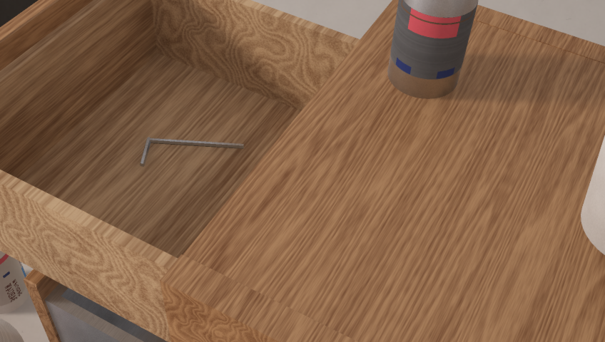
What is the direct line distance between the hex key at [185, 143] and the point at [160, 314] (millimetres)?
169
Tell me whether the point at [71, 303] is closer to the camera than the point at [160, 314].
No.
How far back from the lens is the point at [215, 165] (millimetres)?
560
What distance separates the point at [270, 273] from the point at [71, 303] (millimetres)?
233
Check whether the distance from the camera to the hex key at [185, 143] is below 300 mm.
No.
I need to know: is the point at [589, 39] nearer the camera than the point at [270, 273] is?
No.
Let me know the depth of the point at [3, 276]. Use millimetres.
738
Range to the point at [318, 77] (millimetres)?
569
